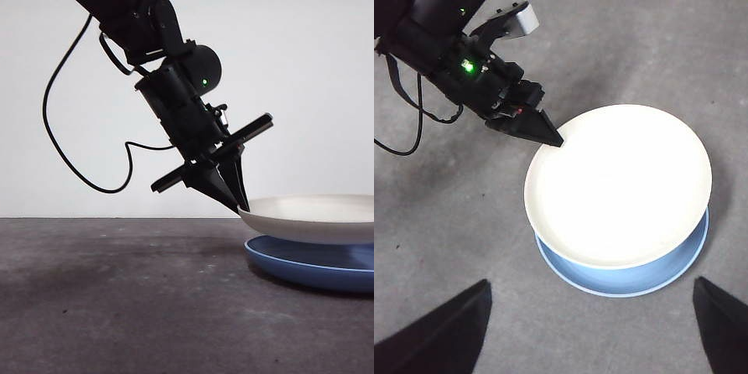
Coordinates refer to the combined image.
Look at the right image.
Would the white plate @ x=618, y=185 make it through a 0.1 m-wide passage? no
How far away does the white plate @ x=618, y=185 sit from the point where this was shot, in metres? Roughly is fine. 0.43 m
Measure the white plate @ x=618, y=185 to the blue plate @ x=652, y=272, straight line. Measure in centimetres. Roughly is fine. 10 cm
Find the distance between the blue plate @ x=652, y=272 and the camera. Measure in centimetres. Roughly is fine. 41 cm
